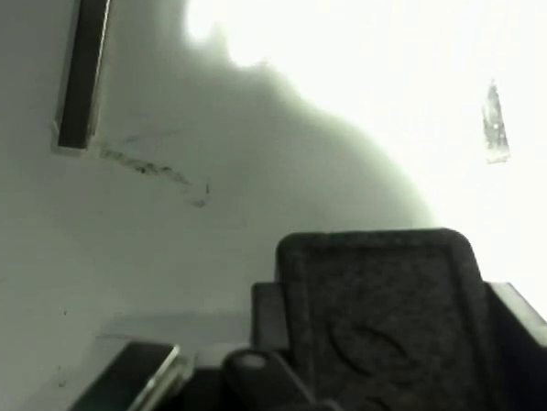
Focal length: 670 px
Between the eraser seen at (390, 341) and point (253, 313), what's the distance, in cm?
Straight line: 3.5 cm.
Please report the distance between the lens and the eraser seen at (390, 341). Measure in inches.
Around 6.2 in.
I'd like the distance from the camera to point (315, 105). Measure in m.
Somewhere near 0.236 m.
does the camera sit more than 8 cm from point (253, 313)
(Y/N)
Y.
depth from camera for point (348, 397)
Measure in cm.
Close to 14.9 cm.
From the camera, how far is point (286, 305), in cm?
It's 15.3 cm away.
